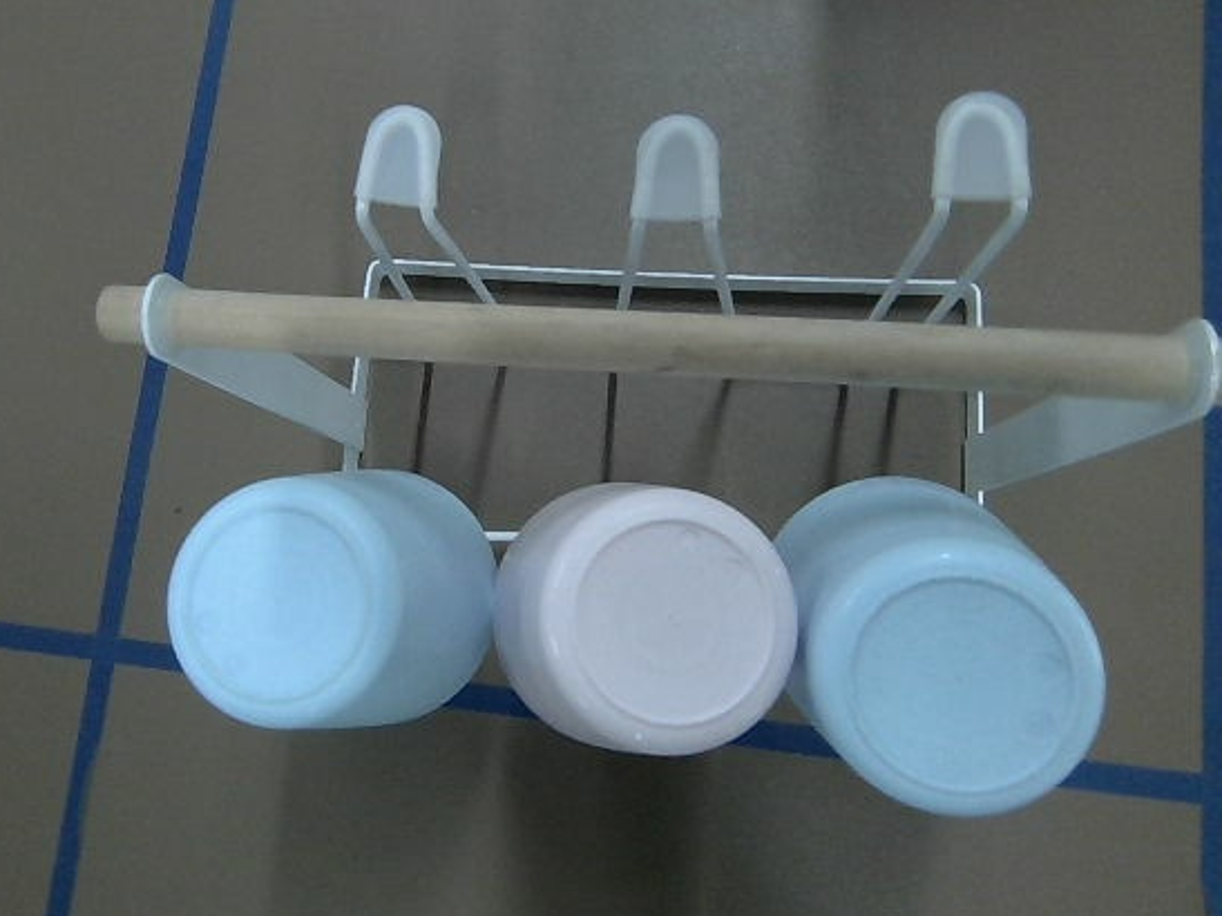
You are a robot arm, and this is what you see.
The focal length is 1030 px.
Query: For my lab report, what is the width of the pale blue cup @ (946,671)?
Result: Approximately 57 millimetres.
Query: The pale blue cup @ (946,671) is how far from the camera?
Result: Approximately 213 millimetres.
